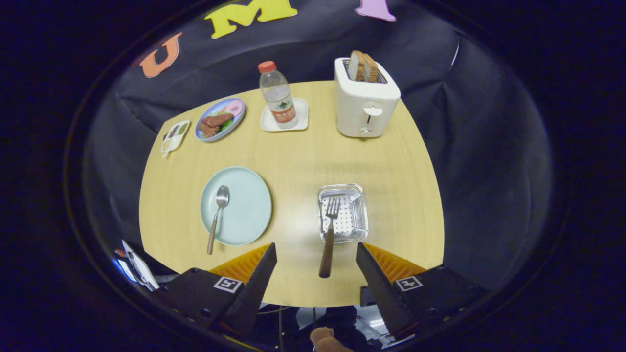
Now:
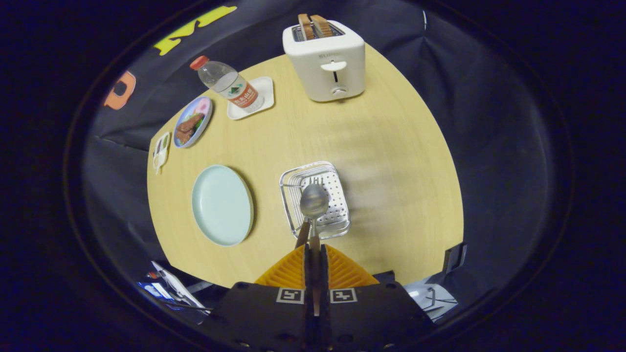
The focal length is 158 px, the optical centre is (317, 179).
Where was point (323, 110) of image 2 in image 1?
[347, 143]
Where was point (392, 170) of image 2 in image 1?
[394, 201]
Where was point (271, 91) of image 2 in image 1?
[305, 114]
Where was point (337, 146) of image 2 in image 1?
[354, 176]
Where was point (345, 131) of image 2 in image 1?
[362, 164]
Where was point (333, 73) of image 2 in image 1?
[368, 116]
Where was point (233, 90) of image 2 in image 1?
[281, 104]
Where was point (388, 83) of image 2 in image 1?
[403, 130]
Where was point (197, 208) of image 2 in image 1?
[205, 203]
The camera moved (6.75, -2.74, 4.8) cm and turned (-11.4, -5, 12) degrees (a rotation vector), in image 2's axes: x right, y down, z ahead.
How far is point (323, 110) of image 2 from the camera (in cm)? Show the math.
In image 1: (347, 143)
Lens distortion: too large to triangulate
Estimated depth ≈ 30.1 cm
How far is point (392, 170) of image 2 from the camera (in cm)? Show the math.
In image 1: (394, 201)
Lens distortion: too large to triangulate
Estimated depth ≈ 26.4 cm
